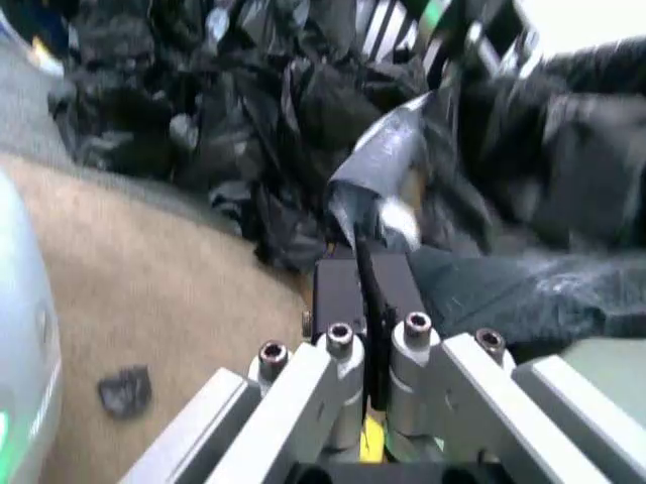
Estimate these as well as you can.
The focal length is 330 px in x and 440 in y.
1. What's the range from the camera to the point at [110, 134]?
Somewhere near 74.4cm.
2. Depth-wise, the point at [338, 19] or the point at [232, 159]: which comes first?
The point at [232, 159] is the nearer one.
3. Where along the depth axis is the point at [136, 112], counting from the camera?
Approximately 75.9cm.
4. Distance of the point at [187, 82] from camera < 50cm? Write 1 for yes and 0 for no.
0
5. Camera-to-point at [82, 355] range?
42.6cm from the camera.
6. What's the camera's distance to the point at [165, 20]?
The depth is 81.5cm.
